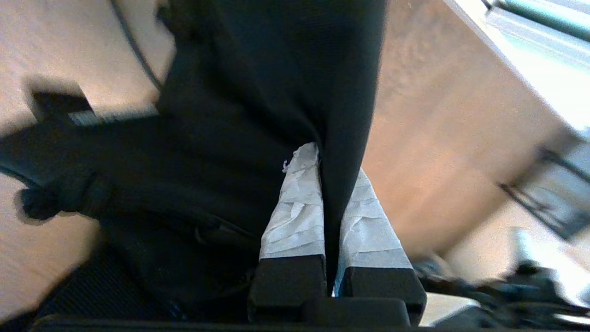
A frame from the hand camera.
**Question:** Give me the range from the camera to the surface at (496,24). Give it in inches. Format: JSON
**Answer:** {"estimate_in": 24.5}

**Question:** Is the surface at (116,53) nearer to the camera than the surface at (412,194), or the other way round? Format: JSON
**Answer:** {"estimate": "surface at (116,53)"}

**Question:** Say the depth of the surface at (123,26). Give it in inches. Format: JSON
**Answer:** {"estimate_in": 17.6}

**Question:** Please tell me the depth of the surface at (399,54) as seen from the camera. Give it in inches. Format: JSON
**Answer:** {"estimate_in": 30.4}

**Question:** How far back from the lens is the surface at (504,73)? Give it in inches. Format: JSON
**Answer:** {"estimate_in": 40.7}

**Question:** The surface at (438,83) closer than 70 in to the lens? Format: JSON
**Answer:** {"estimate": true}

